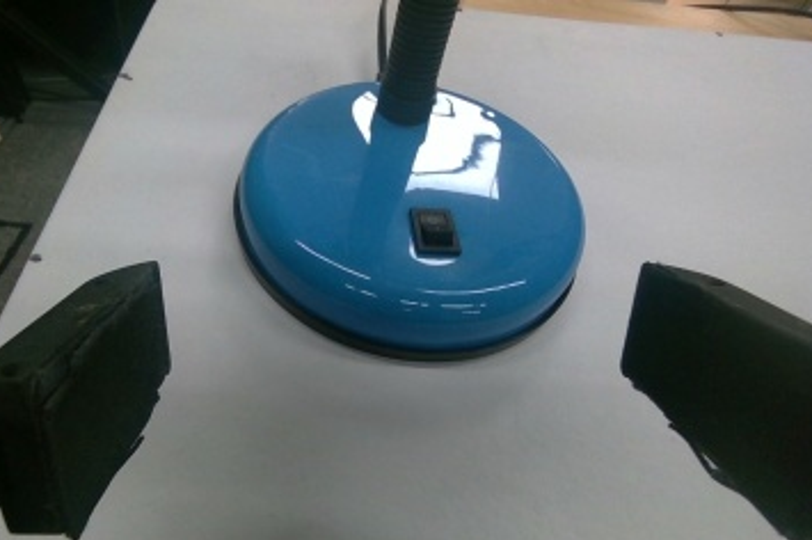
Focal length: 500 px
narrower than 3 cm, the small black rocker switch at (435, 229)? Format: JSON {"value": true}
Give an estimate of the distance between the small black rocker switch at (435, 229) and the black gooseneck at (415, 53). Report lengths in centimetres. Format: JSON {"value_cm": 7.4}
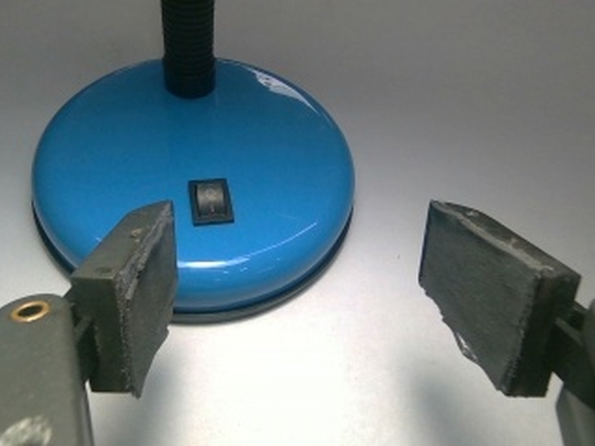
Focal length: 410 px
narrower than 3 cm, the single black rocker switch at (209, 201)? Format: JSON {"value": true}
